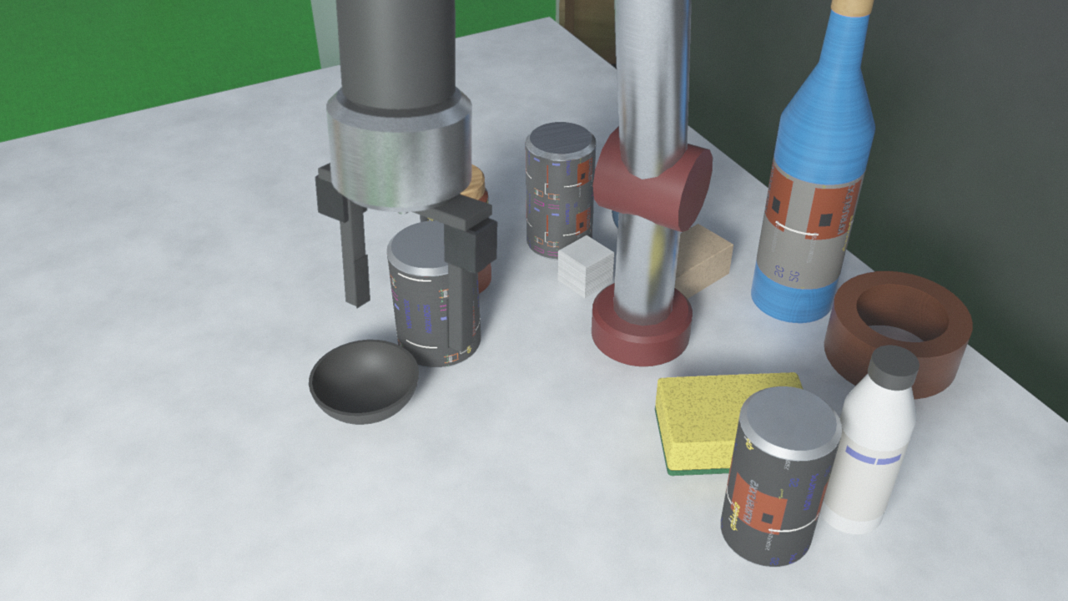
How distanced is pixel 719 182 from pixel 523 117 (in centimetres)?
25.9

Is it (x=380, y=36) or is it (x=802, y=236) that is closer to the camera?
(x=380, y=36)

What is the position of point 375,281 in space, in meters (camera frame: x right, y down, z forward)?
(-0.152, -0.018, 0.966)

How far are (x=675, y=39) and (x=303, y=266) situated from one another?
0.468 m

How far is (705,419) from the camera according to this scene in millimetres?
775

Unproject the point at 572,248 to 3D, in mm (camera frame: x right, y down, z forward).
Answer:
(36, -49, 944)

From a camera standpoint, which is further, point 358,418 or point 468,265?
point 358,418

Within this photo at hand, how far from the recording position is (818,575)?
0.709m

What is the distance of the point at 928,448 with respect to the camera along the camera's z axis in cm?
80.0

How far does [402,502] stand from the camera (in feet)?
2.495

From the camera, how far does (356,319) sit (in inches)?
36.37

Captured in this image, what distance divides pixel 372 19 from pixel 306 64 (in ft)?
9.817

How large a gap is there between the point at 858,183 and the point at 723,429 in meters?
0.242

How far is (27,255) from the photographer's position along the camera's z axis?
3.286 ft

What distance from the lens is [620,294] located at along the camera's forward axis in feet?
2.805

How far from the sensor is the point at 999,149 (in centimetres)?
108.3

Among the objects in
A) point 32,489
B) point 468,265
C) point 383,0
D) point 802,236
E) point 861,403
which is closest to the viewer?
point 383,0
